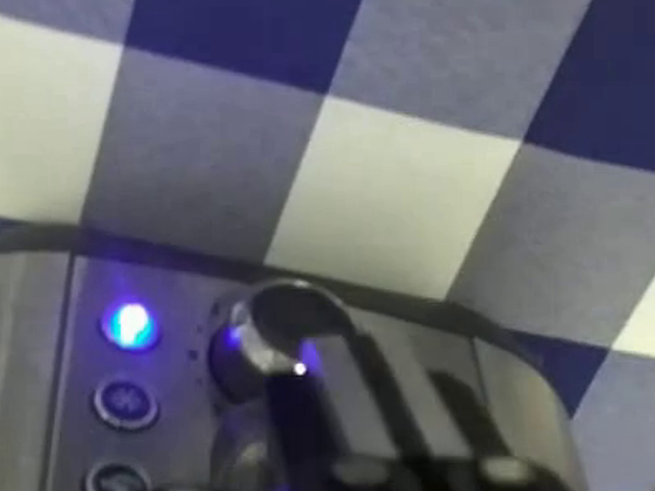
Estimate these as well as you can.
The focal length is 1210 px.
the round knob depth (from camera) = 21.6 cm
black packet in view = NO
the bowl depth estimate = Not found
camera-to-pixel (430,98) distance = 24.4 cm
